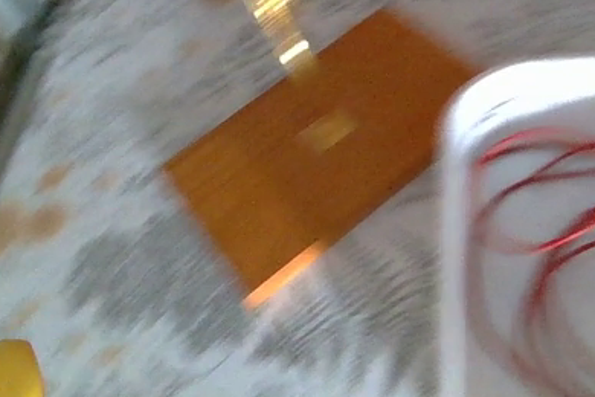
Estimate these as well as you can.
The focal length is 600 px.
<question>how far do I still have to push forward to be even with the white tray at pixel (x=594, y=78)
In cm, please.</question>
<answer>24.0</answer>
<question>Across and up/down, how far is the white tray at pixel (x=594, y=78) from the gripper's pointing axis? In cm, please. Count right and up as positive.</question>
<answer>[+14.5, -3.6]</answer>
